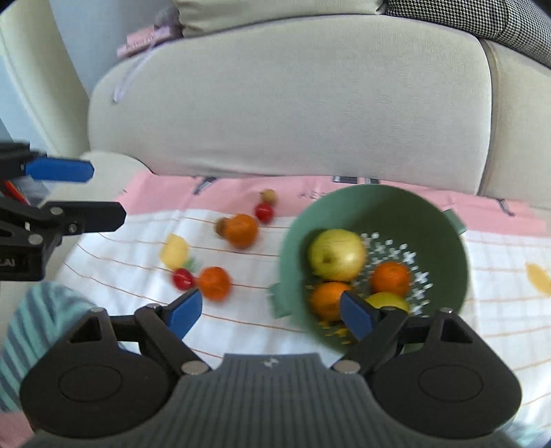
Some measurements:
I want to know how far the green colander bowl at pixel (x=378, y=207) is from the pink-edged checked cloth at pixel (x=240, y=310). Report lengths in mm. Roughly is fine. around 213 millimetres
I'd like the distance from the camera to the green colander bowl at pixel (x=378, y=207). Report lengths in mm. Roughly is fine. around 296 millimetres
What is the direct line distance between the spot at pixel (x=406, y=289) and the spot at pixel (x=412, y=152)? Report lengths in mm. Roughly is fine. around 254 millimetres
What's the z-distance of the pink-edged checked cloth at pixel (x=240, y=310) from the camera? Report lengths in mm. Roughly is fine. around 312 millimetres
How far away from the viewer does the spot at pixel (x=130, y=173) sit? Report lengths in mm. Roughly is fine. around 544 millimetres
